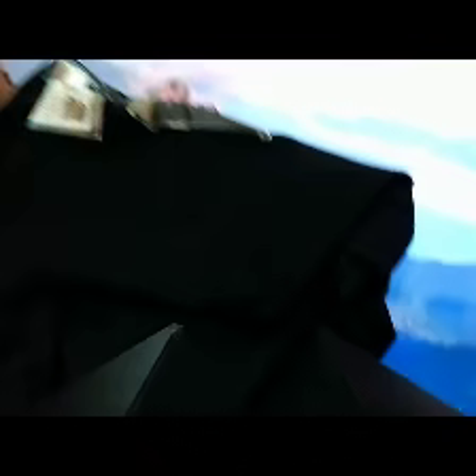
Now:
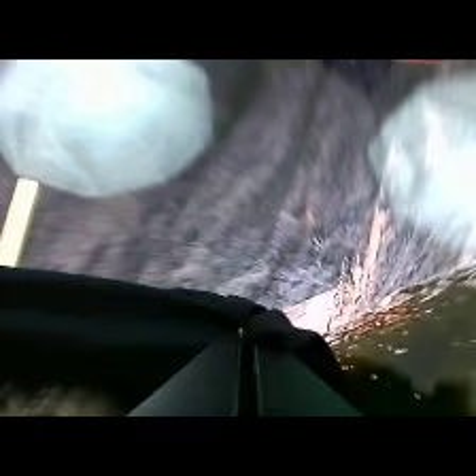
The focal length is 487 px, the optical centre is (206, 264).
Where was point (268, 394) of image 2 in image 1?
on the gripper
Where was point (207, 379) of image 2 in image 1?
on the gripper
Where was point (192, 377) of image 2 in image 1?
on the gripper
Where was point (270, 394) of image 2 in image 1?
on the gripper
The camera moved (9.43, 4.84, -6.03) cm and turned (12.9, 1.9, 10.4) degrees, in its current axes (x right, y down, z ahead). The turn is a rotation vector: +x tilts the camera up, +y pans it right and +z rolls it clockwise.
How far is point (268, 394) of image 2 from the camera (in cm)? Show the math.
In image 1: it moves with the camera, so can't triangulate
Estimated depth ≈ 11.4 cm
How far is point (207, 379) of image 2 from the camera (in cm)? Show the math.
In image 1: it moves with the camera, so can't triangulate
Estimated depth ≈ 12.0 cm
